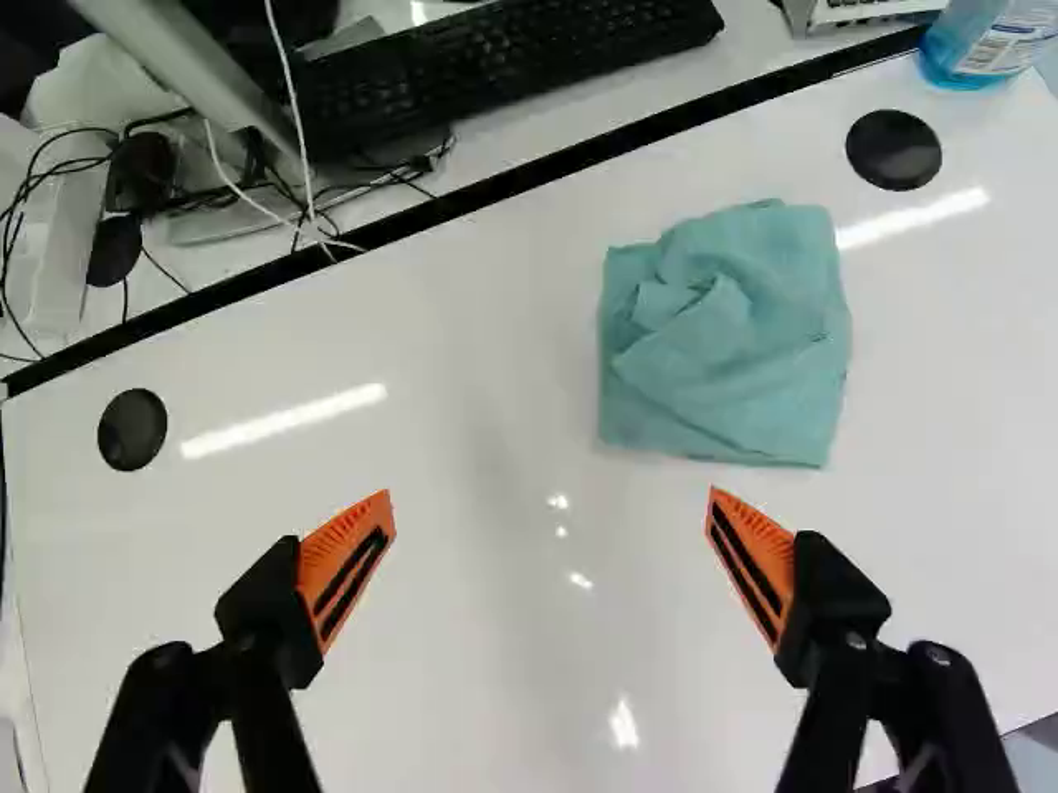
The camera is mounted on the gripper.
- Ignoring how they appear in the image, which is smaller: the black disc or the towel @ column 724, row 337?
= black disc
- Judging by the photo, is the black disc more to the left or more to the right than the towel @ column 724, row 337?
= right
- To reach the black disc in this image, which way should the towel @ column 724, row 337 go vertically?
= up
